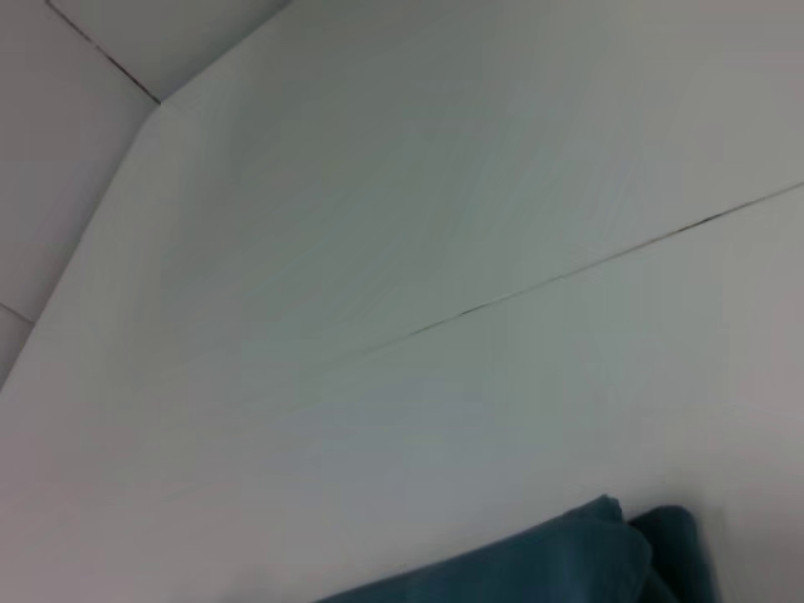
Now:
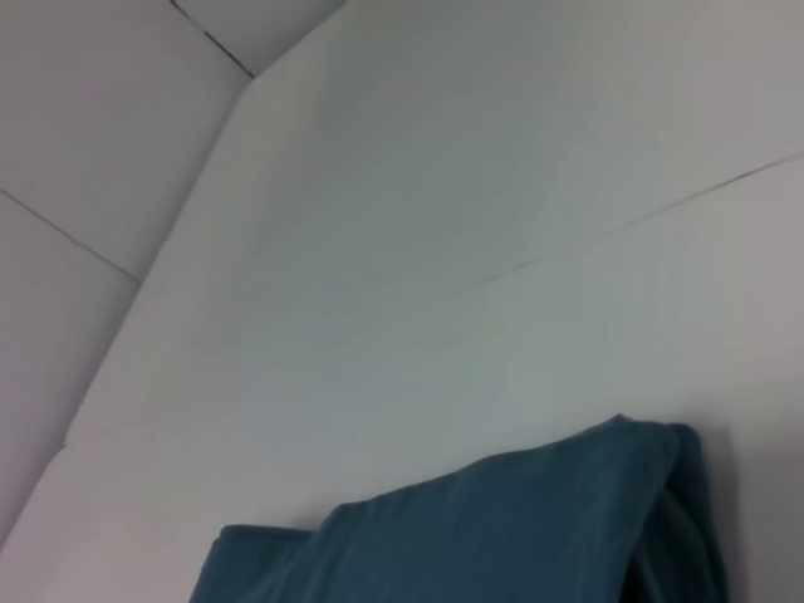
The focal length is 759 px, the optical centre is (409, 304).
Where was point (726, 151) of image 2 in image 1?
[688, 191]
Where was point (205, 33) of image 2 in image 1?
[105, 55]
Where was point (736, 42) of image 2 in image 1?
[688, 75]
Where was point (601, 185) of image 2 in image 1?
[552, 225]
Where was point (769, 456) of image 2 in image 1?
[775, 540]
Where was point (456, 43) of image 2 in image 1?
[381, 71]
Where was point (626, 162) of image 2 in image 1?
[577, 201]
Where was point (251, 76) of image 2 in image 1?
[157, 101]
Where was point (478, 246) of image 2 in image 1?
[418, 291]
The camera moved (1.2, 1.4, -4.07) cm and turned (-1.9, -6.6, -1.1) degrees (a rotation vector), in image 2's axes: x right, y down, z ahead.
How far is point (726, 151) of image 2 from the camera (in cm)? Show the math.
Same point in image 1: (688, 191)
Lens distortion: small
Without the rotation = (688, 191) rotated by (1.9, 6.6, 1.1) degrees = (797, 165)
Shift in x = 797 − 726 = 71 px
Pixels from centre = 797 − 409 = 388 px
Depth = (focal length × move right − pixels from centre × move ahead) / shift = (759 × 1.2 − 388 × (-4.07)) / 71 = (910.8 − (-1579.16)) / 71 = 2489.96 / 71 = 35.1 cm
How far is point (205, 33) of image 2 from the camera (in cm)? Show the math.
Same point in image 1: (105, 55)
Lens distortion: small
Without the rotation = (105, 55) rotated by (1.9, 6.6, 1.1) degrees = (204, 32)
Shift in x = 204 − 205 = -1 px, too small to triangulate
Depth by eye ≈ 107.2 cm
